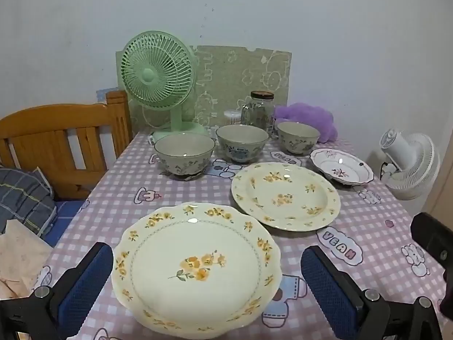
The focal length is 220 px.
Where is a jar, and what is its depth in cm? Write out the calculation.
Pixel: (257, 113)
Opposite edges: (241, 111), (273, 114)
Size in pixels = √((273 − 241)² + (114 − 111)²) = 32 px
Real size ≈ 9.7 cm
Distance from the camera = focal length × real size ÷ size in pixels = 220 × 9.7 ÷ 32 = 66.7 cm
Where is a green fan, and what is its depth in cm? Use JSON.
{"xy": [158, 67], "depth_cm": 47.0}
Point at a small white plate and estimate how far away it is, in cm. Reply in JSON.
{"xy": [288, 197], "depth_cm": 41.2}
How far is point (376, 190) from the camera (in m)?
0.436
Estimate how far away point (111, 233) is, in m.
0.337
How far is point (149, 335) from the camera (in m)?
0.201
